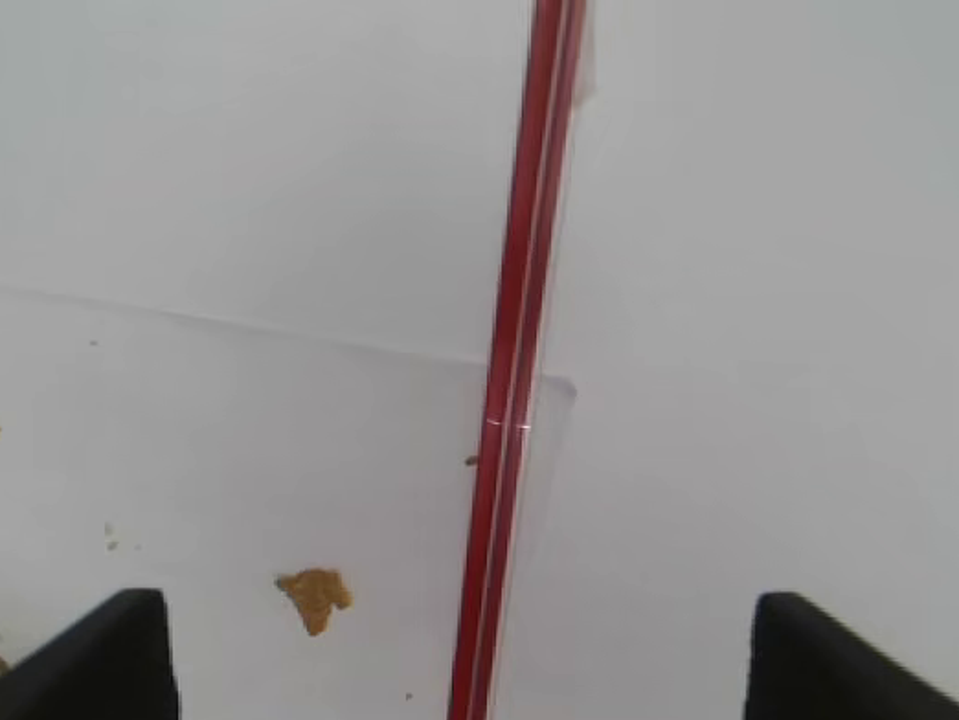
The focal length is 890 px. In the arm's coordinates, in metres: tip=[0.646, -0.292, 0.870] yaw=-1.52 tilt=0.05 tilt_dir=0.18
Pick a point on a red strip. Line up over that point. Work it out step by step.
Red strip: at (557, 28)
Where the gripper would land: (462, 419)
Error right in the image ≈ 0.019 m
Error up in the image ≈ 0.085 m
Image right, in the arm's axes = (cos(yaw), sin(yaw)) = (cos(-1.52), sin(-1.52)) = (0.051, -0.999)
Image up, in the arm's axes = (-sin(yaw), cos(yaw)) = (0.999, 0.051)
Move = error right × image right + error up × image up = 0.019 × (0.051, -0.999) + 0.085 × (0.999, 0.051) = (0.086, -0.015) m
New position = tip + move = (0.646, -0.292) + (0.086, -0.015) = (0.732, -0.307) m
Distance to move = √(0.086² + (-0.015)²) = 0.087 m
Already lined up (within 0.02 m)? 0.087 ≥ 0.02, so no
